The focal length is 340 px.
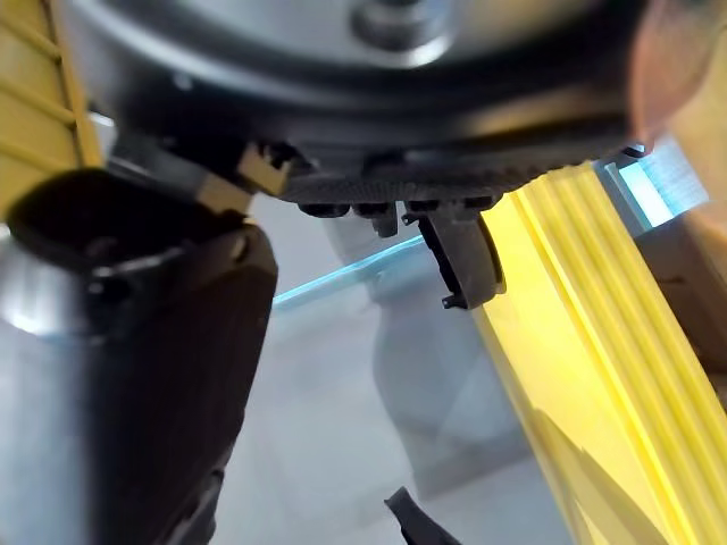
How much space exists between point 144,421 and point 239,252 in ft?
0.09

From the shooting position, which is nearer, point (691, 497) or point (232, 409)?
point (232, 409)

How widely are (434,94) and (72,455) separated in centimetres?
7.1

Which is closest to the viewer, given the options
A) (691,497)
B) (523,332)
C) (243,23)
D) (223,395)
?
(243,23)

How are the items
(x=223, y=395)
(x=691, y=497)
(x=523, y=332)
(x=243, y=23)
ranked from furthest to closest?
(x=523, y=332) > (x=691, y=497) > (x=223, y=395) > (x=243, y=23)

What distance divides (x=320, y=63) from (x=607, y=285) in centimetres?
18.8

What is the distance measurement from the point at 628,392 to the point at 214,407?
19.5 centimetres

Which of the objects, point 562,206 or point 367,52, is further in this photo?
point 562,206

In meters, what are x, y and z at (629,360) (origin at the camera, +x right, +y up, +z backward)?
(0.131, -0.041, -0.174)

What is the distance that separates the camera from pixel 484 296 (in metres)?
0.30

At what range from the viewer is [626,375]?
6.81 inches

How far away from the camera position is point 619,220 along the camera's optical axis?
181 mm

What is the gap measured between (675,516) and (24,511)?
0.25 m

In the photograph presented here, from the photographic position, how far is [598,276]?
0.587 feet

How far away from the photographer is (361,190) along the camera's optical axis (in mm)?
73

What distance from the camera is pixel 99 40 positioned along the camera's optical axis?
45 mm

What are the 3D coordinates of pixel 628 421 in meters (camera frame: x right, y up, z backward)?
(0.132, -0.073, -0.176)

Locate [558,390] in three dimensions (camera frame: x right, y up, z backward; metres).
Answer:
(0.131, -0.078, -0.242)

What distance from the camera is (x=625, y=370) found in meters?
0.17

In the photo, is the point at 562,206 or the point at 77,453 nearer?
the point at 77,453

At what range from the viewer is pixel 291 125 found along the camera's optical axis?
0.172 feet

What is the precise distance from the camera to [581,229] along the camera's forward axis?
0.18 meters

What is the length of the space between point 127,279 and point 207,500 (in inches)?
2.18
